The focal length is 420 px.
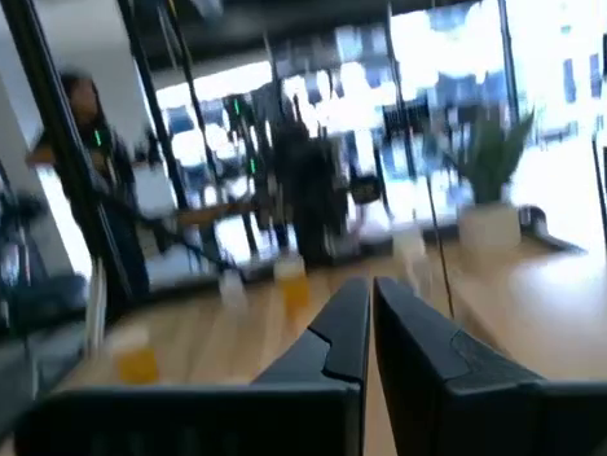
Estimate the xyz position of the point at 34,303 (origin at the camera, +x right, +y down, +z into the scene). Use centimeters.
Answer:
(-51.7, 14.7, 85.5)

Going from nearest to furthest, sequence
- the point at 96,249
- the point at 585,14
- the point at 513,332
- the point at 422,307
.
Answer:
the point at 422,307, the point at 513,332, the point at 96,249, the point at 585,14

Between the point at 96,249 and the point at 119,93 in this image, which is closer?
the point at 96,249

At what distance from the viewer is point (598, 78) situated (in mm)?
3131

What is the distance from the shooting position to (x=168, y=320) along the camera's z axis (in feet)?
2.373

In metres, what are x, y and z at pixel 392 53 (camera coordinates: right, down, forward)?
(0.667, -1.291, 3.080)

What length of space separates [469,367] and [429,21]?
350.0cm

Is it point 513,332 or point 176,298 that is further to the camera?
point 176,298

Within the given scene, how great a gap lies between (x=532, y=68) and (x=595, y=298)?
3446 millimetres

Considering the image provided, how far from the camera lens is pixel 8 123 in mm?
3385

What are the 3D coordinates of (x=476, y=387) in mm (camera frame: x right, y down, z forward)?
(23, 21, 54)

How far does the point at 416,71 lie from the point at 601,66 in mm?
1492

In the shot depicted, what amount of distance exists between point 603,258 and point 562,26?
3.482 m

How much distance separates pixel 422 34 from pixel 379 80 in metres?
0.478

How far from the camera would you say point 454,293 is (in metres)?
0.485

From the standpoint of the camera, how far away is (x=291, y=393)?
0.035 m

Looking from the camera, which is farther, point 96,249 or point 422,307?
point 96,249

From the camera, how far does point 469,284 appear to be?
1.596 ft

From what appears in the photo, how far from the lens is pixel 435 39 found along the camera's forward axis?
10.133 feet

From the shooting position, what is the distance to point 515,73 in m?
3.190

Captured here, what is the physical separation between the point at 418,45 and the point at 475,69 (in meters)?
0.492

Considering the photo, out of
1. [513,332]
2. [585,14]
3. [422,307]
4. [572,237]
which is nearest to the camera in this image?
[422,307]

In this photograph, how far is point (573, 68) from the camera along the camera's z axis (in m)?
3.140
